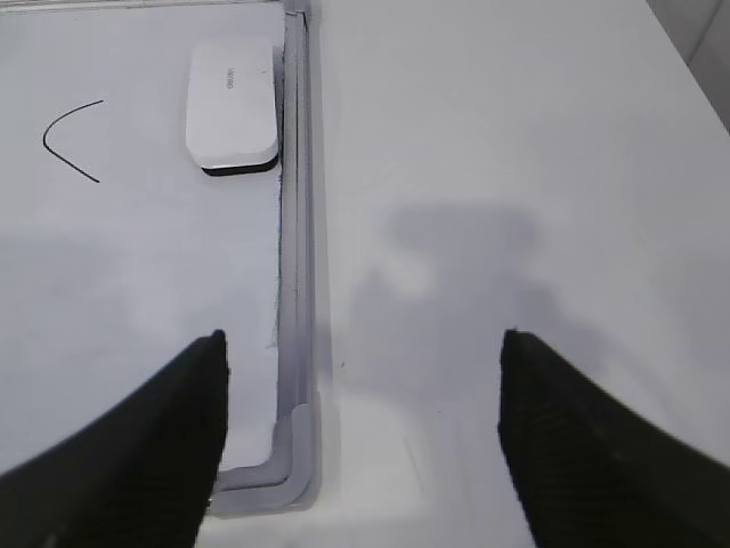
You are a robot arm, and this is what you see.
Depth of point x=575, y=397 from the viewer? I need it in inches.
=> 3.5 in.
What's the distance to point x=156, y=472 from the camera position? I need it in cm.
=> 8.2 cm.
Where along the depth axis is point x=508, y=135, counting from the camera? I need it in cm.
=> 43.0 cm.
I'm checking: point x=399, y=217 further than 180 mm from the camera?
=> Yes.
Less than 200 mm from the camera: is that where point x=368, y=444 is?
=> No.
